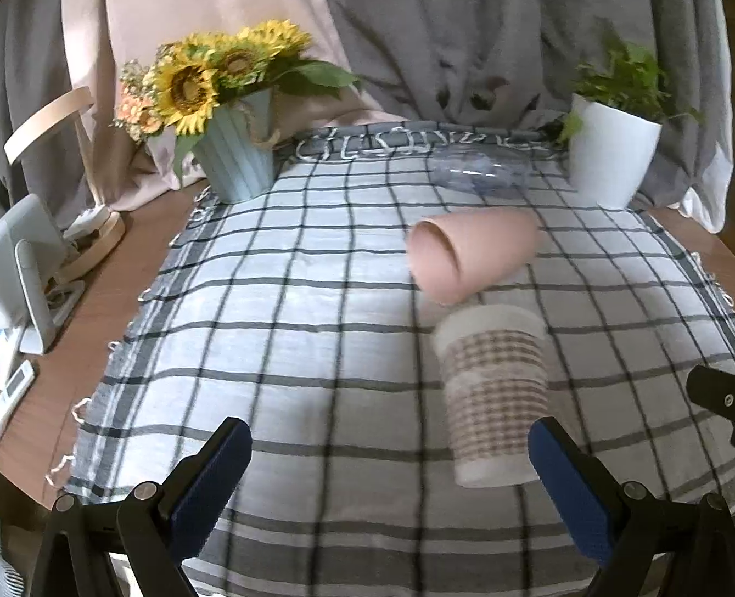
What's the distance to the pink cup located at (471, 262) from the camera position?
24 cm.
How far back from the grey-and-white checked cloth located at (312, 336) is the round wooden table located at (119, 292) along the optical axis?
9 cm.
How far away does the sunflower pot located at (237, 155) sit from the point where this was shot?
42 cm.
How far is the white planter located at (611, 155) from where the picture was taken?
34 cm.
